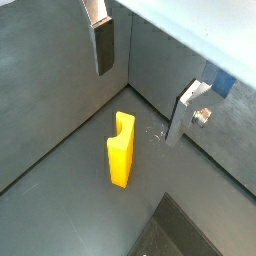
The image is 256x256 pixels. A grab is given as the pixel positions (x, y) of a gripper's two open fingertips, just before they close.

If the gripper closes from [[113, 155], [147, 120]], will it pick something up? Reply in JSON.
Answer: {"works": false, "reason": "finger_hits_object"}

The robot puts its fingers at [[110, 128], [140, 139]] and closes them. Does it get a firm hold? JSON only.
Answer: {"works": true}

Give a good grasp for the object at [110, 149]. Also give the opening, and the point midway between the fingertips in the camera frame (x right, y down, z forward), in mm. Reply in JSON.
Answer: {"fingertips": [[102, 165], [136, 125]], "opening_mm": 79, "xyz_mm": [-7, 18, 251]}

